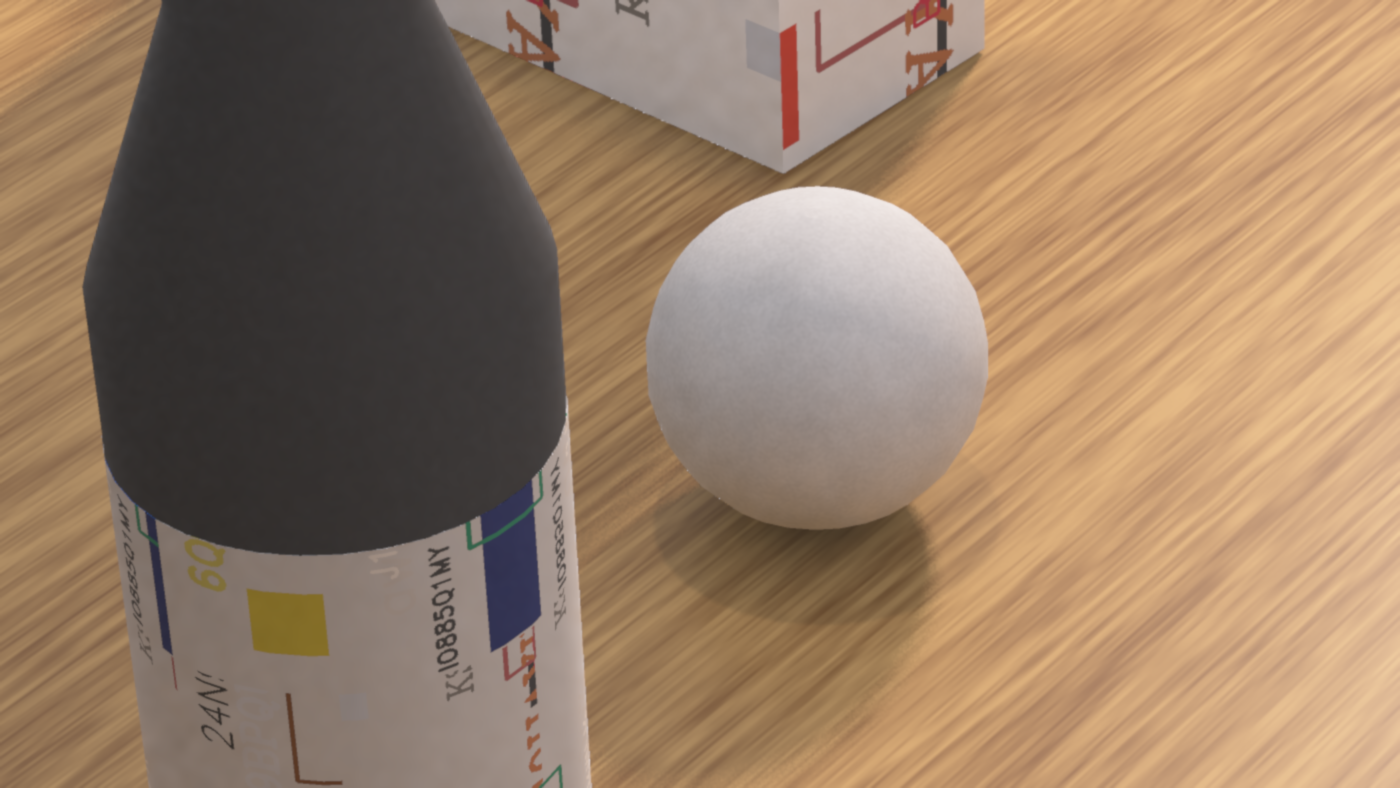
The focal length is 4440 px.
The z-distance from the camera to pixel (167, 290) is 538 millimeters.
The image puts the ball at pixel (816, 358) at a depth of 707 millimeters.
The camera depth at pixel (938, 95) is 860 millimeters.
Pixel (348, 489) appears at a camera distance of 544 millimeters.
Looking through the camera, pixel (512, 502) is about 558 millimeters away.
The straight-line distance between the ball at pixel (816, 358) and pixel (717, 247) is 28 millimeters.
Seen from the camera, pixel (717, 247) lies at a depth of 721 millimeters.
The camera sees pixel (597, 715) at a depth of 705 millimeters.
